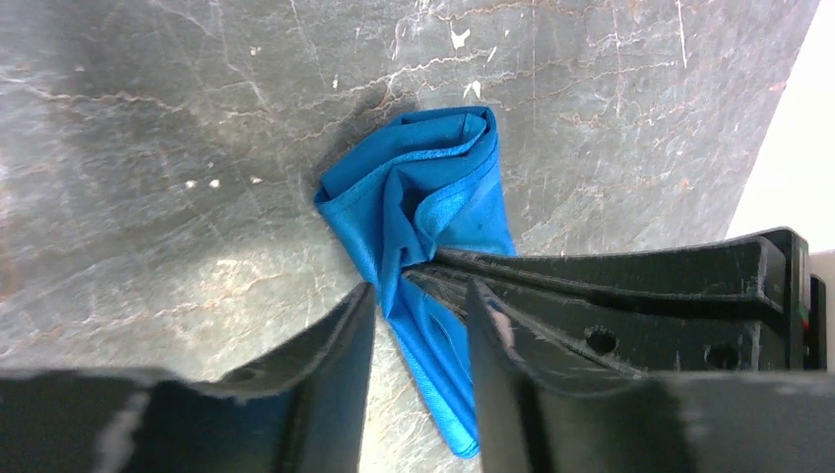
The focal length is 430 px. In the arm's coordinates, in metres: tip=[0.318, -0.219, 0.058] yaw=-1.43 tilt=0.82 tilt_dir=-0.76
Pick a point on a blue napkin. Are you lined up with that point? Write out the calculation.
Blue napkin: pixel (410, 199)
Where the gripper would land if lowered vertically: (357, 253)
Error right in the picture ≈ 0.018 m
Error up in the picture ≈ 0.022 m
Picture right, in the arm's axes = (cos(yaw), sin(yaw)) = (cos(-1.43), sin(-1.43)) = (0.140, -0.990)
Picture up, in the arm's axes = (-sin(yaw), cos(yaw)) = (0.990, 0.140)
Move = error right * picture right + error up * picture up = 0.018 * (0.140, -0.990) + 0.022 * (0.990, 0.140) = (0.024, -0.015) m
New position = tip + move = (0.318, -0.219) + (0.024, -0.015) = (0.342, -0.234) m
Length of the move = sqrt(0.024^2 + (-0.015)^2) = 0.028 m
Lined up (within 0.02 m)? 0.028 >= 0.02, so no
